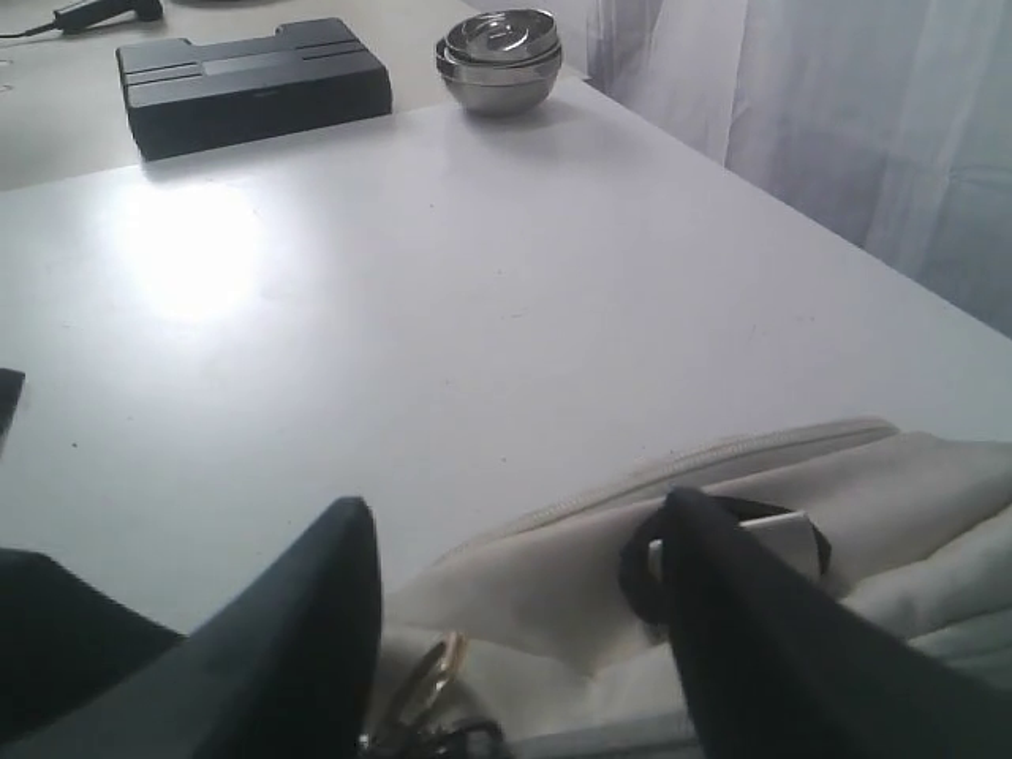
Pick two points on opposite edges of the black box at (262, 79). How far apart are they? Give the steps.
Actual span ≈ 27.5 cm
Edge pixels: (125, 105), (375, 58)
Span in the image = sqrt((375 - 125)^2 + (105 - 58)^2) = 254 px
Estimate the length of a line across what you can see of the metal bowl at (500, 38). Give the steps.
Actual span ≈ 12.6 cm
Edge pixels: (446, 37), (557, 37)
Span in the image = 557 - 446 = 111 px
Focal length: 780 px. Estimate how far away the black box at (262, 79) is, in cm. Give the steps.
Distance from the camera = focal length * actual span / span in the image = 780 * 27.5 / 254 = 84.4 cm
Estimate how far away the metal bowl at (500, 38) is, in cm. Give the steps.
Distance from the camera = focal length * actual span / span in the image = 780 * 12.6 / 111 = 88.5 cm
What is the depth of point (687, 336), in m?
0.57
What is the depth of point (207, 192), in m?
0.76
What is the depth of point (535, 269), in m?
0.65
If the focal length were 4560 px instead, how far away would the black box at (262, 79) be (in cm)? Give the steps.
Distance from the camera = focal length * actual span / span in the image = 4560 * 27.5 / 254 = 493.7 cm
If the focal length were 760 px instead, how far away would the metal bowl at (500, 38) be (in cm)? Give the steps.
Distance from the camera = focal length * actual span / span in the image = 760 * 12.6 / 111 = 86.3 cm
